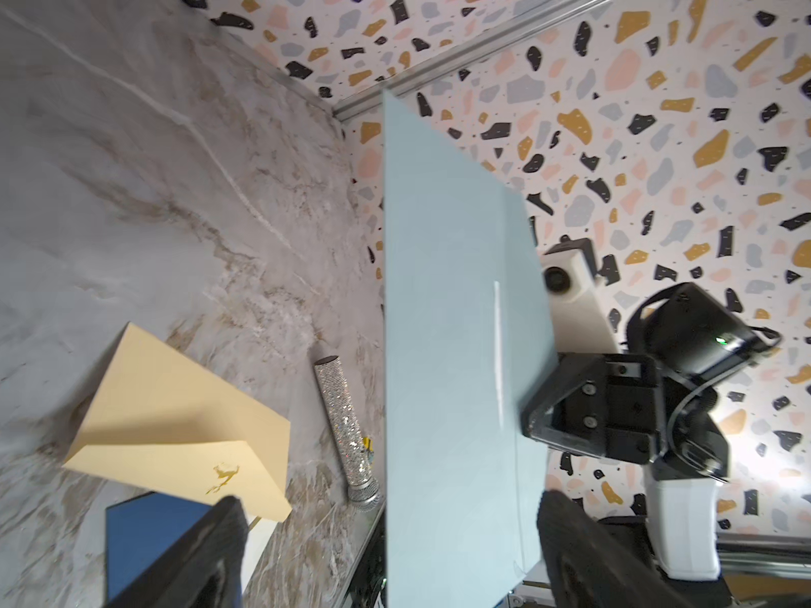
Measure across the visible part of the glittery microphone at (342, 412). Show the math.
Real size: about 22.5 cm
Edge pixels: (327, 357), (368, 509)
Apparent size = sqrt((368 - 327)^2 + (509 - 357)^2) = 157 px
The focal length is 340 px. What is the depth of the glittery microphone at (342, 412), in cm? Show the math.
Distance from the camera = focal length * real size / apparent size = 340 * 22.5 / 157 = 48.7 cm
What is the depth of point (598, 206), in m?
0.670
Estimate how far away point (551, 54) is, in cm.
63.2
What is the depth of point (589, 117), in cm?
64.0
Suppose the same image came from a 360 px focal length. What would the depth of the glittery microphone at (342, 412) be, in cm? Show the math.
Distance from the camera = focal length * real size / apparent size = 360 * 22.5 / 157 = 51.6 cm
